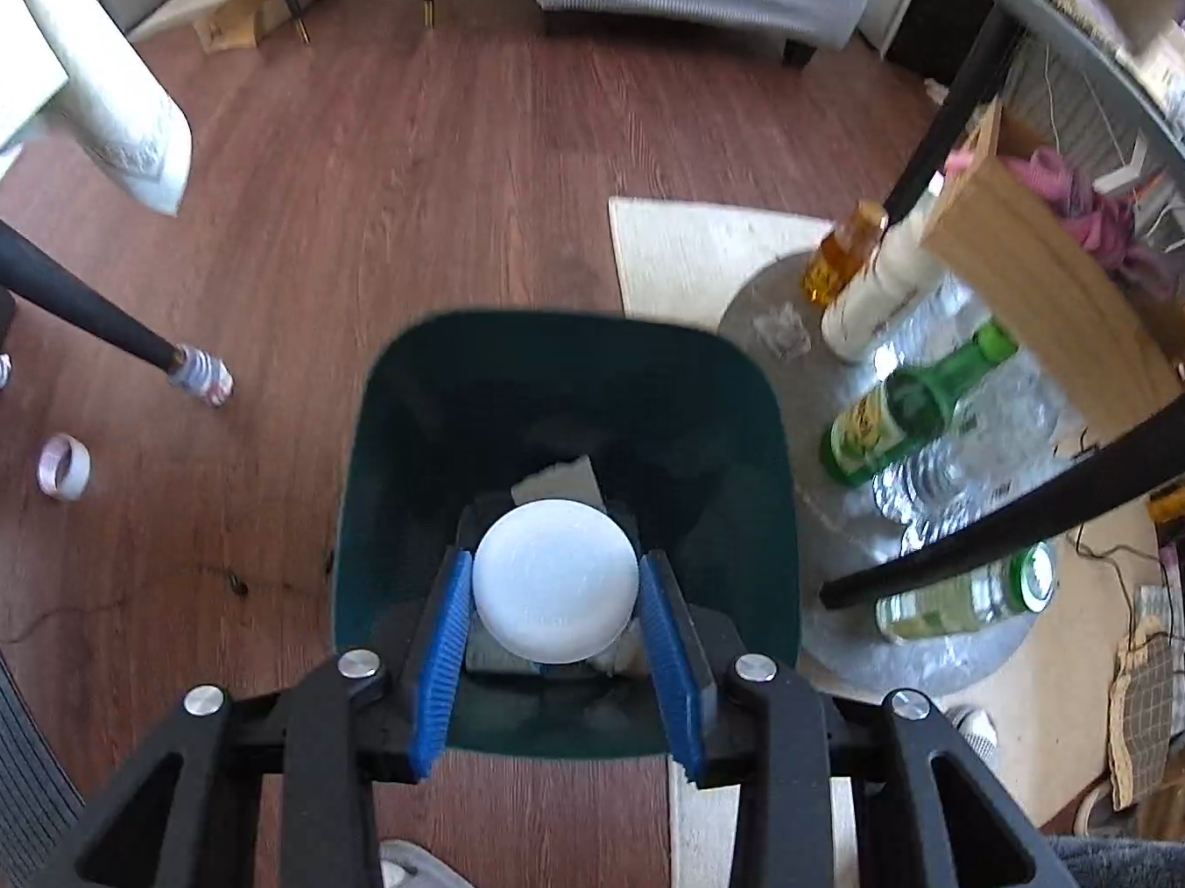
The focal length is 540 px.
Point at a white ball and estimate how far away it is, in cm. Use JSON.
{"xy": [556, 581], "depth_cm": 11.5}
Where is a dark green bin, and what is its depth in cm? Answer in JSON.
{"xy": [402, 460], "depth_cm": 32.3}
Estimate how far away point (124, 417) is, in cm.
53.6
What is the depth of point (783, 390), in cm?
44.8
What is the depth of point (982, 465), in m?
0.288
